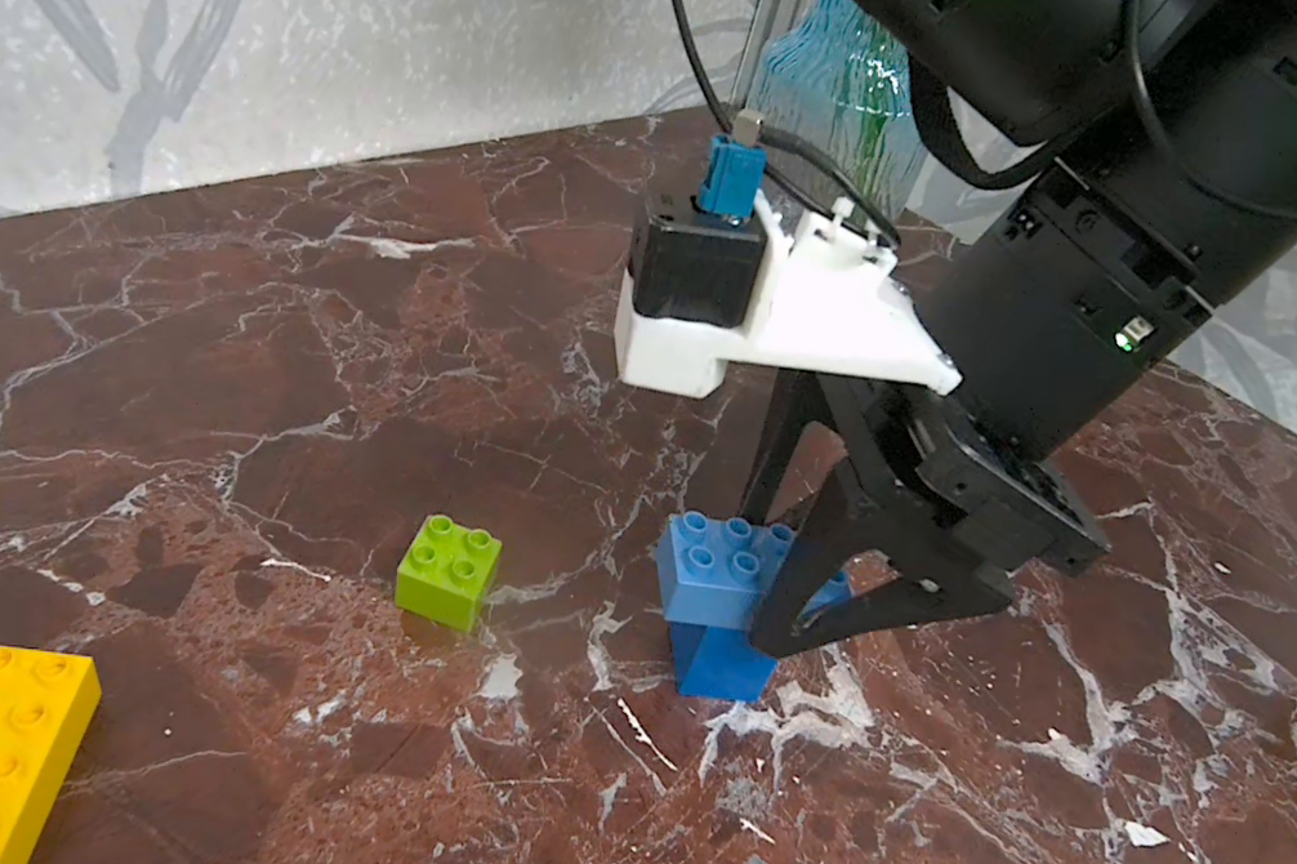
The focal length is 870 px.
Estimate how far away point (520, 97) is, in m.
0.702
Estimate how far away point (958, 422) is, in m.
0.231
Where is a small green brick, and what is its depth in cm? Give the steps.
Location: (445, 575)
Endpoints: (428, 617), (464, 526)
Apparent size = sqrt((464 - 428)**2 + (617 - 526)**2) = 98 px
Real size ~ 3.6 cm
Distance from the camera = focal length * real size / apparent size = 870 * 3.6 / 98 = 32.0 cm
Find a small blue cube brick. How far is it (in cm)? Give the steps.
Location: (720, 559)
Endpoints: (714, 626), (727, 521)
Apparent size = sqrt((727 - 714)**2 + (626 - 521)**2) = 106 px
Real size ~ 3.6 cm
Distance from the camera = focal length * real size / apparent size = 870 * 3.6 / 106 = 29.5 cm
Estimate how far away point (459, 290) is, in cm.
50.3
